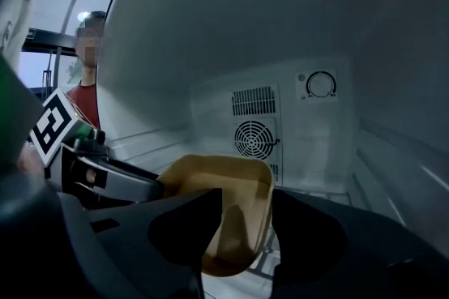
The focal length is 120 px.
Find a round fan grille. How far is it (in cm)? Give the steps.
Pixel: (253, 136)
Edges: (235, 134), (274, 144)
Apparent size = √((274 − 235)² + (144 − 134)²) = 40 px
Actual size ≈ 7.7 cm
Distance from the camera = focal length × actual size ÷ apparent size = 120 × 7.7 ÷ 40 = 23.1 cm
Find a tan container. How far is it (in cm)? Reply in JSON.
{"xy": [245, 181], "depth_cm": 13.7}
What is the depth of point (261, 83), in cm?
20.9
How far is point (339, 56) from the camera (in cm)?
13.5
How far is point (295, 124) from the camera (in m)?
0.196
